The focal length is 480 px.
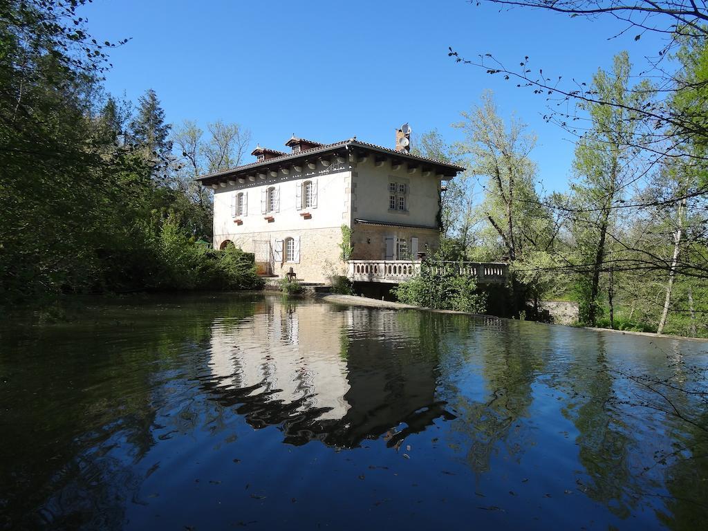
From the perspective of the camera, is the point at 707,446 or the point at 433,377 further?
the point at 433,377

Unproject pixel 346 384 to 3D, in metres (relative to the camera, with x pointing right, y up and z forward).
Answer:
(-0.09, -1.53, 6.16)

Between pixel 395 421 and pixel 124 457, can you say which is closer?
pixel 124 457

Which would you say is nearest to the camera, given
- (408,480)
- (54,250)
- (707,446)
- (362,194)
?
(408,480)

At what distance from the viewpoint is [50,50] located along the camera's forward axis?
539 cm

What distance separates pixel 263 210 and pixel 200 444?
76.4ft

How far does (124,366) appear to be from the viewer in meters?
6.75

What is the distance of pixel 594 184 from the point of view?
19375mm

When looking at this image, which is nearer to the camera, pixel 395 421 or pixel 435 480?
pixel 435 480

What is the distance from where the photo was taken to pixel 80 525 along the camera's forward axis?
2891 mm

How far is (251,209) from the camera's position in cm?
2766

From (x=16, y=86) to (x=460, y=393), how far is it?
258 inches

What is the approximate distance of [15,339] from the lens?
8453 millimetres

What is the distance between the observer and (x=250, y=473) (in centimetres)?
364

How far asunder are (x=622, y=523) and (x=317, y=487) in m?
2.03

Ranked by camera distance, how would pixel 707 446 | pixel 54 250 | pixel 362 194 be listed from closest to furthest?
pixel 707 446 → pixel 54 250 → pixel 362 194

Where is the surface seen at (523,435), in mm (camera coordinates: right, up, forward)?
(1605, -1605, 4531)

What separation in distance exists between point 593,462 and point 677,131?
273 centimetres

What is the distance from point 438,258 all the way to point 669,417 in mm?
13101

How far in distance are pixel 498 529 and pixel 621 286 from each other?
759 inches

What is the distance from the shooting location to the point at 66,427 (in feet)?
14.3

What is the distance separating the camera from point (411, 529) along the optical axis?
298 centimetres

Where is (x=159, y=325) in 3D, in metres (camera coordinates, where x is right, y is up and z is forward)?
(-4.45, -1.37, 10.95)
